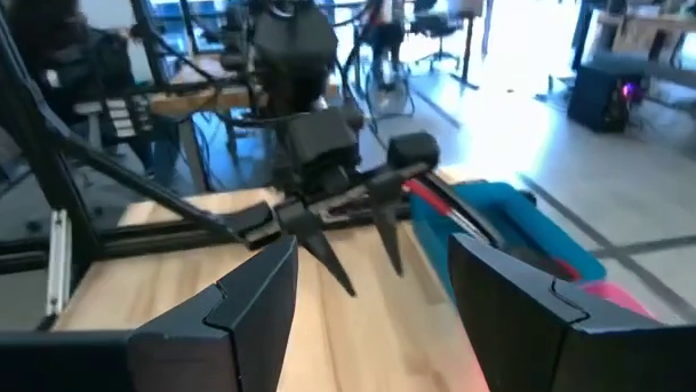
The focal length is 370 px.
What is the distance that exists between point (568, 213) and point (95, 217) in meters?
2.289

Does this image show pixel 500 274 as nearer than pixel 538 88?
Yes

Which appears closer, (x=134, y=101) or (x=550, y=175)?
(x=134, y=101)

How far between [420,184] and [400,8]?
383.4 centimetres

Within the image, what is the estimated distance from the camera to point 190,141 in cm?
162.2

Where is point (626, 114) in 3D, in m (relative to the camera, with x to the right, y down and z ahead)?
(2.308, -0.672, 3.050)

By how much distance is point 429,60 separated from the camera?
4706mm

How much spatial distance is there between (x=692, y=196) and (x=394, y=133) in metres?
2.064

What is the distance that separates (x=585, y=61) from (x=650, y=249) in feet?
6.676

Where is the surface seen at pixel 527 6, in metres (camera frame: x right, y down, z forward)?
(2.149, -2.271, 4.389)

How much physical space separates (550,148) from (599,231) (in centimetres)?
112.0

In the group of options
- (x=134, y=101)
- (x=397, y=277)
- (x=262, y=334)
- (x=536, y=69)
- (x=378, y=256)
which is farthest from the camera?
(x=536, y=69)

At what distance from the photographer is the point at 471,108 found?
3.805 metres

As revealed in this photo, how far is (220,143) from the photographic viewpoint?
3039mm

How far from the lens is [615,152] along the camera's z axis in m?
2.812

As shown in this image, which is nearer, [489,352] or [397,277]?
[489,352]

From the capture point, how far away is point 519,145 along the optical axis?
2989 millimetres

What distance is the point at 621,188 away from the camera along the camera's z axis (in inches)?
92.88

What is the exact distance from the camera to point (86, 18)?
1.517 metres

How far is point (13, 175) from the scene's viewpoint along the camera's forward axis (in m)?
2.575

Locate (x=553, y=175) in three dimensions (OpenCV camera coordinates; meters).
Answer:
(1.411, -0.142, 2.543)

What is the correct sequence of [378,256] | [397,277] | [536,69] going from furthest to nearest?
1. [536,69]
2. [378,256]
3. [397,277]

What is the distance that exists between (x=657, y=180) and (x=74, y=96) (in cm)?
331.9
